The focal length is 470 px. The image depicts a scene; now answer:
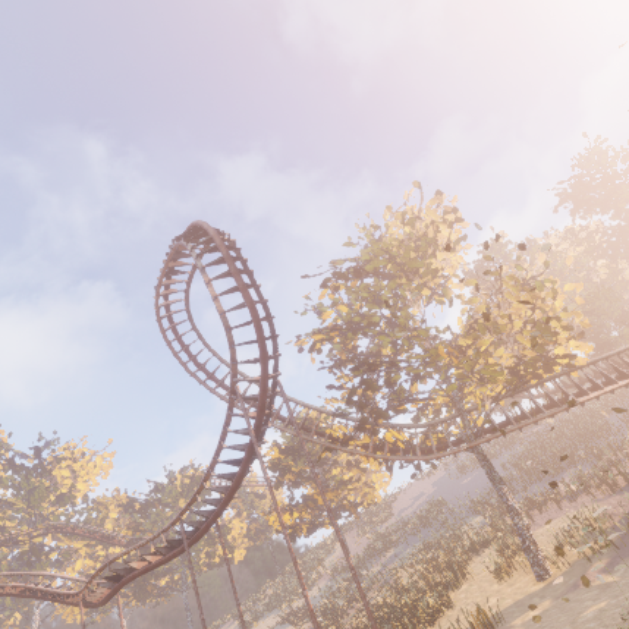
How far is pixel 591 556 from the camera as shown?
75.2 feet

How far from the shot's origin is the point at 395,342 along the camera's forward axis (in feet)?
77.9

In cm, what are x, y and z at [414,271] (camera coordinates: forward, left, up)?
(2785, -578, 260)

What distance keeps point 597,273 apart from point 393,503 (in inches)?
1674

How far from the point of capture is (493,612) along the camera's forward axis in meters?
21.6

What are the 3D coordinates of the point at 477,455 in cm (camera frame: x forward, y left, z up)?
(2657, -870, -748)

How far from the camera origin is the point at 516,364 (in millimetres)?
24478

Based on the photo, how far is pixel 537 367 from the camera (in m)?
24.2

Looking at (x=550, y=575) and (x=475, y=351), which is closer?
(x=475, y=351)

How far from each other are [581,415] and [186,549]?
51.5 m

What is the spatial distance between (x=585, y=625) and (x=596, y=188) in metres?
70.7

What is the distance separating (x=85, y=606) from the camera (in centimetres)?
2906

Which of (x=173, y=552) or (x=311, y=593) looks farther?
(x=311, y=593)

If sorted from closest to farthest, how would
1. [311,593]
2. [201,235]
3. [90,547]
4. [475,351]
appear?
1. [475,351]
2. [201,235]
3. [311,593]
4. [90,547]

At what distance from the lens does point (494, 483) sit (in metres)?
25.8

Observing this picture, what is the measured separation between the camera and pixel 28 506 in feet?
200

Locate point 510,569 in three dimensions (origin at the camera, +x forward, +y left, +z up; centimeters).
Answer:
(2682, -1038, -1347)

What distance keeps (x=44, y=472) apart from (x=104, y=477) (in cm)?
1325

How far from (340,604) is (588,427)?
2917 centimetres

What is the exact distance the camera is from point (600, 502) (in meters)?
28.8

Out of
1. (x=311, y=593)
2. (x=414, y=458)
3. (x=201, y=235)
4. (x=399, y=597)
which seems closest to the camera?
(x=201, y=235)

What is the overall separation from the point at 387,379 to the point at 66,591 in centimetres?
2339

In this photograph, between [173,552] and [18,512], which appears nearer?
[173,552]
